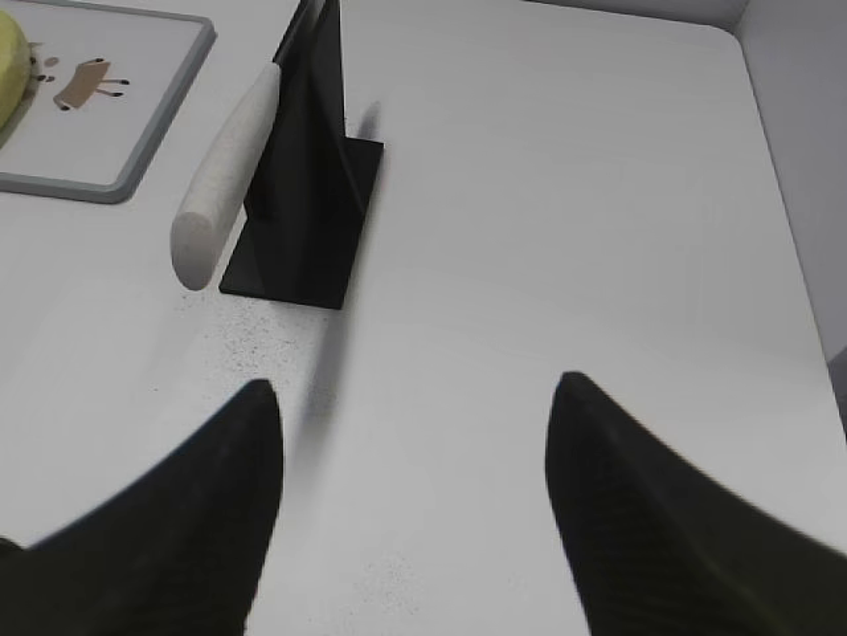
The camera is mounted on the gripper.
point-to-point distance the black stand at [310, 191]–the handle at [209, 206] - 14.9 cm
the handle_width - 2.1 cm
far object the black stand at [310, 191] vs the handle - the black stand
